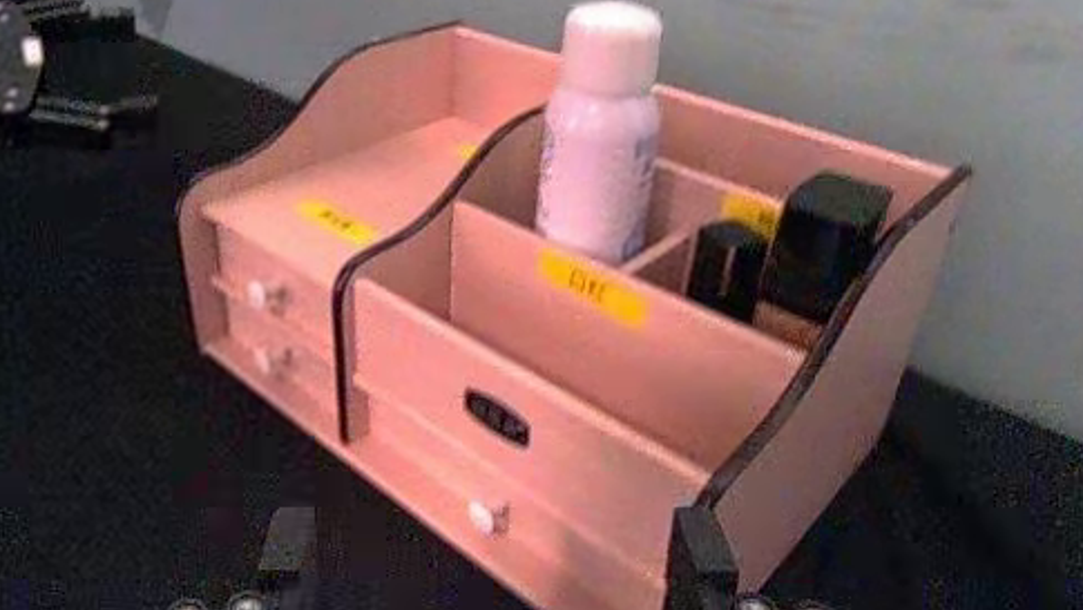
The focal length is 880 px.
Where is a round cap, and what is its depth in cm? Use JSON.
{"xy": [615, 34], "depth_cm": 31.0}
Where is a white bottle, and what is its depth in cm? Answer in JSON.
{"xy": [604, 117], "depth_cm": 32.3}
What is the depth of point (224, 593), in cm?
33.1
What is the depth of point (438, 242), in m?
0.381
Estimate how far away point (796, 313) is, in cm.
30.6
